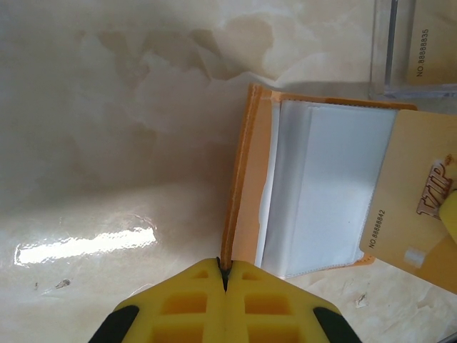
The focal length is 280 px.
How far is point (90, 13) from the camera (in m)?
0.10
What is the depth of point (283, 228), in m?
0.15
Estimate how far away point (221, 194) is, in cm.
14.2
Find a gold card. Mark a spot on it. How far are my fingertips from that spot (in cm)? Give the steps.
Where the fingertips would meet: pixel (226, 276), depth ≈ 9.4 cm
Gold card: pixel (418, 179), depth ≈ 14.0 cm
Forward = object depth − fingertip depth = 14.0 − 9.4 = 4.6 cm
Right of the fingertips ≈ 9.7 cm
Down from the fingertips ≈ -3.1 cm
Distance = √(forward² + right² + down²) = √(4.6² + 9.7² + (-3.1)²) = 11.2 cm
